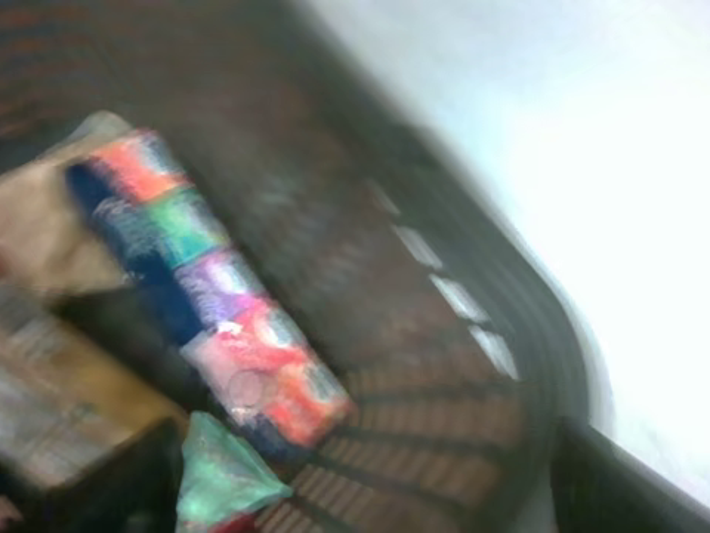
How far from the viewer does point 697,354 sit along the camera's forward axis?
0.363 m

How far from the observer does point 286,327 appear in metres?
0.377

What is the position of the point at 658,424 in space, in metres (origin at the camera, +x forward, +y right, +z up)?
(0.421, 0.274, -0.142)

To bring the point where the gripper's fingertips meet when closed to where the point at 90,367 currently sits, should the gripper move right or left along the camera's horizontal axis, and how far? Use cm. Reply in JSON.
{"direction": "left", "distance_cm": 18.7}

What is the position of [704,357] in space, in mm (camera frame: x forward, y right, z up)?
(361, 271, -70)

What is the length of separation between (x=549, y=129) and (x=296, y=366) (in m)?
0.262

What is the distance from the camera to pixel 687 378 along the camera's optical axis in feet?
1.244

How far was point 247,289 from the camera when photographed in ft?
1.228

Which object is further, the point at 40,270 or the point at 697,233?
the point at 40,270

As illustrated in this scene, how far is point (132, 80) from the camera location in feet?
1.405

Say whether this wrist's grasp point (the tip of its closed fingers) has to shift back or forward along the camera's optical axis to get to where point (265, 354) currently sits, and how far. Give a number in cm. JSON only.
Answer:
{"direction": "forward", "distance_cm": 26.9}

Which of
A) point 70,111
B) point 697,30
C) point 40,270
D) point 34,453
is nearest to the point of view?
point 697,30

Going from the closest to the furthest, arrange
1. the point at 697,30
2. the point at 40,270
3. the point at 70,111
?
the point at 697,30 < the point at 40,270 < the point at 70,111

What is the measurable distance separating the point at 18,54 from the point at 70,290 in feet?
0.707

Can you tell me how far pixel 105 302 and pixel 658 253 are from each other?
43.0 centimetres

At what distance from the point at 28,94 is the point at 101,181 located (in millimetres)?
116

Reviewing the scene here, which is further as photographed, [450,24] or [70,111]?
[70,111]

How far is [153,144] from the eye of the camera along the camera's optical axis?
36.9 cm

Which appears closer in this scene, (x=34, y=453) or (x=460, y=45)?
(x=34, y=453)

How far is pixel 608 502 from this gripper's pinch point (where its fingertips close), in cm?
4.3

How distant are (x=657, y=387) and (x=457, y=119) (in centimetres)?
28.7

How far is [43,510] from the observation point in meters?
0.062

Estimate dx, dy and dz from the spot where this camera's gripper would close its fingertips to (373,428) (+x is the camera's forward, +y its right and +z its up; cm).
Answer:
(25.1, 1.1, -8.2)

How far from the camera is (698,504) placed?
0.434 metres

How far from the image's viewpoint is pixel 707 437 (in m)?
0.394

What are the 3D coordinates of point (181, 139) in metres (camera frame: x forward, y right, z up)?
(0.402, -0.144, 0.105)

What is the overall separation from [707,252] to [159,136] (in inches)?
16.73
